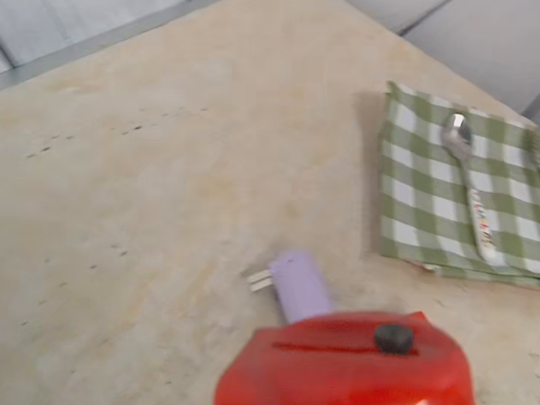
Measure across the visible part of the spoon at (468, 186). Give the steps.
Actual span ≈ 16.3 cm
Endpoints: (451, 116), (488, 263)
Span in pixels = √((488 − 451)² + (263 − 116)²) = 152 px
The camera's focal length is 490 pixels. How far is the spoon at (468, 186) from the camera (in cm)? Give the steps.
Distance from the camera = focal length × actual span / span in pixels = 490 × 16.3 / 152 = 52.5 cm
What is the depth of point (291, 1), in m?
0.674
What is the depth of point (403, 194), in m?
0.474
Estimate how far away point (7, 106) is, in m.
0.435
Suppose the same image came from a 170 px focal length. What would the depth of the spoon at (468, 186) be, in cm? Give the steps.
Distance from the camera = focal length × actual span / span in pixels = 170 × 16.3 / 152 = 18.2 cm
